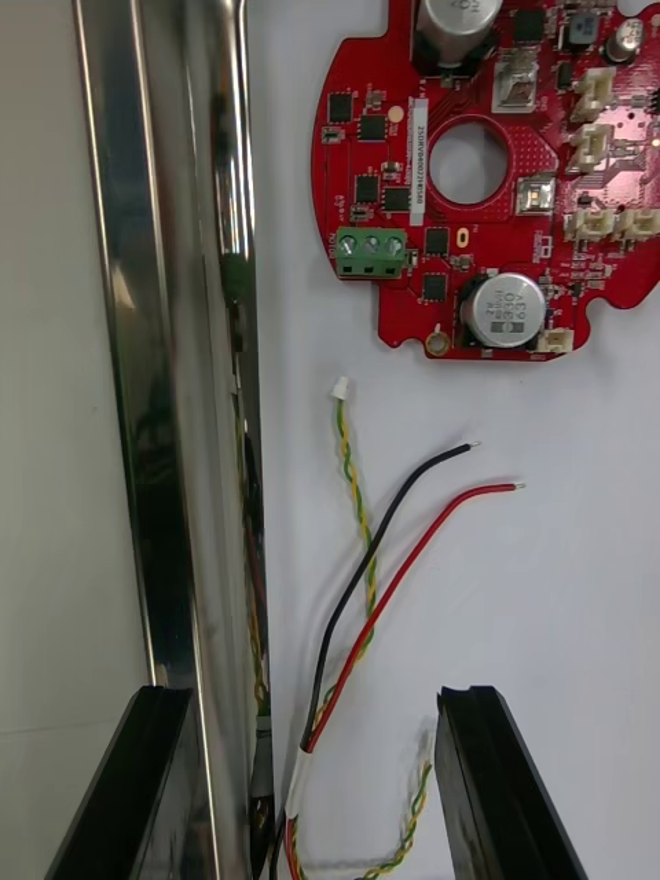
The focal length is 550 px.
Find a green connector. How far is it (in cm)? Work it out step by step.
Pixel: (356, 252)
Endpoints: (335, 252), (404, 254)
Size in the image = sqrt((404 - 335)^2 + (254 - 252)^2) = 69 px
Real size: about 1.5 cm
Distance from the camera = focal length * real size / size in the image = 550 * 1.5 / 69 = 12.0 cm
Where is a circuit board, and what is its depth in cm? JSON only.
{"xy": [576, 112], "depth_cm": 11.9}
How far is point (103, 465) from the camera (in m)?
0.137
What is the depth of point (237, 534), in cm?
13.4
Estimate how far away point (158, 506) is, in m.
0.109
